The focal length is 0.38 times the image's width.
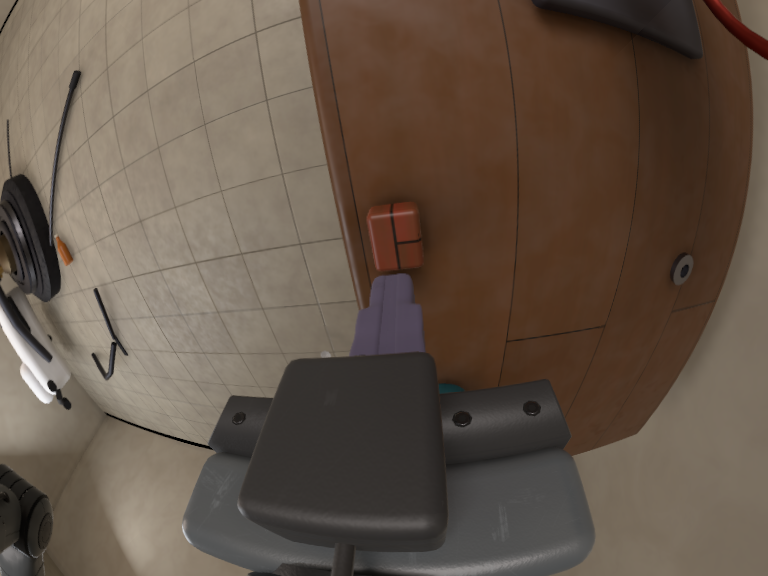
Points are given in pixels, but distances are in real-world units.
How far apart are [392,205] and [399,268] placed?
2.00 inches

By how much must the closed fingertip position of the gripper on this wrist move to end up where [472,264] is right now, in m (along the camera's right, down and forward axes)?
(0.075, -0.026, 0.100)

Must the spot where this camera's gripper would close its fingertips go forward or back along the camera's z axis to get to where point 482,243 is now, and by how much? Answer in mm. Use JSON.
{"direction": "forward", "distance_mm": 89}

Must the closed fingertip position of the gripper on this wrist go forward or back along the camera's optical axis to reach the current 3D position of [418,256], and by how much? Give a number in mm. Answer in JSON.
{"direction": "forward", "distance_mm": 67}

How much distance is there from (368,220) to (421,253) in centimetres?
4.9

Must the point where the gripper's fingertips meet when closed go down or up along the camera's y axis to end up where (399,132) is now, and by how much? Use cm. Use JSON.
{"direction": "up", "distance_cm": 12.5}

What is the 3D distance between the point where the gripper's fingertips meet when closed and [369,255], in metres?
0.109

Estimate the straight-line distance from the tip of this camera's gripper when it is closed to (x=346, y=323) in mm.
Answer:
1224

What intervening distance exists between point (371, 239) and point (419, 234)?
0.037 meters

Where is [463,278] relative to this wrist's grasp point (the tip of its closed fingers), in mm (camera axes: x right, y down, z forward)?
(69, -14, 108)

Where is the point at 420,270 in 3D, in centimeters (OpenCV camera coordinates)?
(3.4, -1.6, 26.5)

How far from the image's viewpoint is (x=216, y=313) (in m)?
1.388

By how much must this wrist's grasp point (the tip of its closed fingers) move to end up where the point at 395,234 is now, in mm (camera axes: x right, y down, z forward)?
(3, -45, 59)

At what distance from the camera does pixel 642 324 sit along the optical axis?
28.3cm

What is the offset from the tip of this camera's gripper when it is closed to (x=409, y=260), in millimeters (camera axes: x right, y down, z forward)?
(14, -26, 69)

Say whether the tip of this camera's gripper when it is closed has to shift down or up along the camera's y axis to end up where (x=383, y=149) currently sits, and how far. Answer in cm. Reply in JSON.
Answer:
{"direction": "up", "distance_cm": 11.4}

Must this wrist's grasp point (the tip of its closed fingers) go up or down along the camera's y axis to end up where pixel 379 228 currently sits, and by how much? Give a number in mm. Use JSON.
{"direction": "up", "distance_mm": 49}

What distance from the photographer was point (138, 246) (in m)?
1.195

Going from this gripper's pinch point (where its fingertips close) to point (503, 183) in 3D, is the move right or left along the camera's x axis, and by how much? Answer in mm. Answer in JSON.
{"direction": "right", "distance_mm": 94}

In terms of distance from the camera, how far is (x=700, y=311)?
0.266 meters
